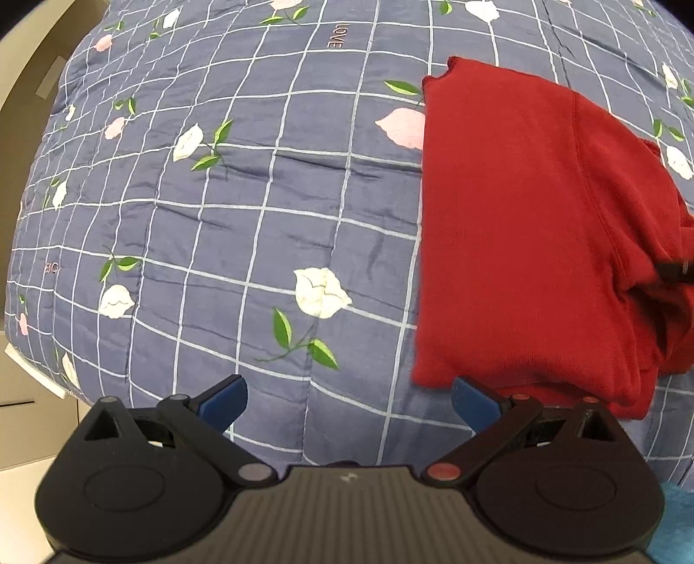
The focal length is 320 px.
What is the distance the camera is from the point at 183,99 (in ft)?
0.998

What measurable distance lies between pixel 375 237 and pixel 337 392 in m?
0.126

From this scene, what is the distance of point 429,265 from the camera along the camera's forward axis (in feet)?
0.745

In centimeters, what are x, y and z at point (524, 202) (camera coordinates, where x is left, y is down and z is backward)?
(-12.5, -7.2, -20.3)

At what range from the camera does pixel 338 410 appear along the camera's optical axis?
0.243 metres

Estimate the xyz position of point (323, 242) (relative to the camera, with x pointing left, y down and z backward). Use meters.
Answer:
(0.024, -0.048, -0.258)

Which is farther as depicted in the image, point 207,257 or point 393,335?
point 207,257

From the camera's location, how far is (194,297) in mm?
276

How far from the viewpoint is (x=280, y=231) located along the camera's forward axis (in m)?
0.264

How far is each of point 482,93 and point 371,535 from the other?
297 mm

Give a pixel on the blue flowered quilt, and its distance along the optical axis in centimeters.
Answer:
[208, 217], 27.8 centimeters

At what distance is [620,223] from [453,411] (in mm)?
199

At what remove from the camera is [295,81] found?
273 mm

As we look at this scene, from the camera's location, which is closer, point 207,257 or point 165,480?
point 165,480

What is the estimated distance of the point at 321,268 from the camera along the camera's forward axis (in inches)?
10.05

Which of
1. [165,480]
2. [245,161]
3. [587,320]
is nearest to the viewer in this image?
[165,480]

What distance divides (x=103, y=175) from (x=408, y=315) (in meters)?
0.443

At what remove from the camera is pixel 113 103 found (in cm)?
33.7
